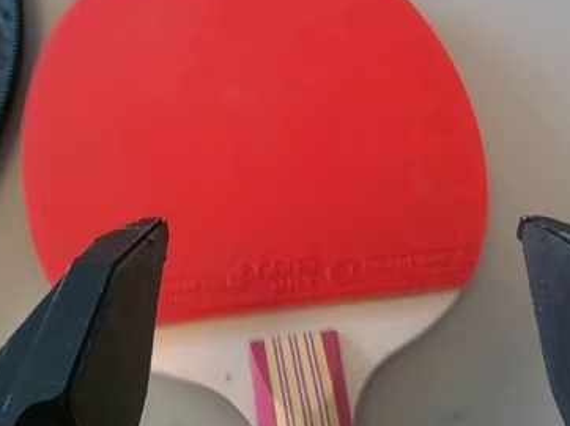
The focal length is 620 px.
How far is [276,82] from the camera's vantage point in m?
0.193

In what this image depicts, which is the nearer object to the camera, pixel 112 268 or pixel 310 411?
pixel 112 268

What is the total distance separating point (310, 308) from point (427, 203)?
4.5cm

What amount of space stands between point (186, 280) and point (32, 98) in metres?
0.077

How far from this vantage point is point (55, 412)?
7.6 centimetres

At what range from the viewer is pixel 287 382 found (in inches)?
6.14

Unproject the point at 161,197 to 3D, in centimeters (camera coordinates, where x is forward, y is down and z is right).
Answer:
(17.5, -0.4, -3.5)

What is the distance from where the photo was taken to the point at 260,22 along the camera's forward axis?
0.666ft

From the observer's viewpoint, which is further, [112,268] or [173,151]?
[173,151]

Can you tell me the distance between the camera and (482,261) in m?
0.185

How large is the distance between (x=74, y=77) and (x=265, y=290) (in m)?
0.090

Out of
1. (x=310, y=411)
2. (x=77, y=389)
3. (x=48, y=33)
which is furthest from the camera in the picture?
(x=48, y=33)

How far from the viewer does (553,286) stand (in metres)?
0.108

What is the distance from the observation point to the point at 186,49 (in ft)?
0.645

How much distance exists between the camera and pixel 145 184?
17.7 cm

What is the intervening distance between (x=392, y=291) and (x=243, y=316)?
4.1cm

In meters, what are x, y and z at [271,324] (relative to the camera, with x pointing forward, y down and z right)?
(0.166, 0.030, -0.003)

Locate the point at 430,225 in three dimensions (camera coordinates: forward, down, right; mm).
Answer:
(174, 4, 41)

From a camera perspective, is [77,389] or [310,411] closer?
[77,389]

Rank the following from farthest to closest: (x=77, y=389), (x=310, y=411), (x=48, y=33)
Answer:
(x=48, y=33) > (x=310, y=411) > (x=77, y=389)

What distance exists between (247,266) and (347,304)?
29 mm

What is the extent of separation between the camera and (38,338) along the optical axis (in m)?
0.084

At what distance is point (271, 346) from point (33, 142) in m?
0.093
